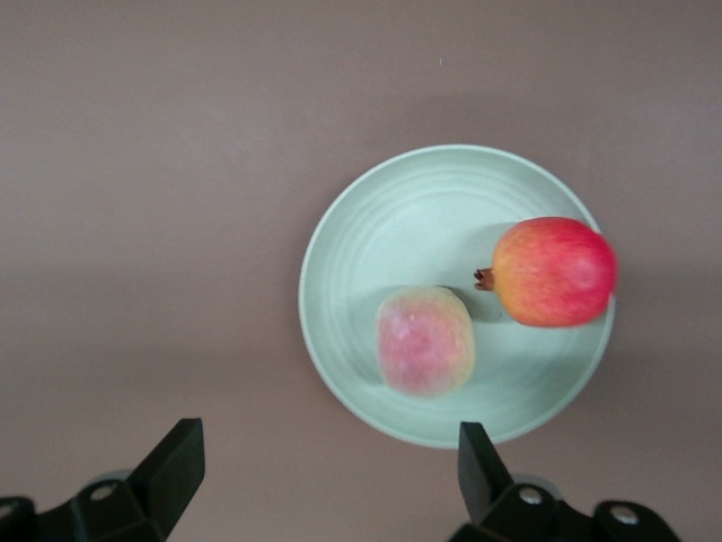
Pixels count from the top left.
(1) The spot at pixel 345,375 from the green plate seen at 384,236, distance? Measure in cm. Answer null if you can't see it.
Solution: 11.6 cm
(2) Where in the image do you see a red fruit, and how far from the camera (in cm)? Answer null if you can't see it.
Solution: 553,272, 27.0 cm
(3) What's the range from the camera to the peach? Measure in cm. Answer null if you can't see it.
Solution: 28.8 cm
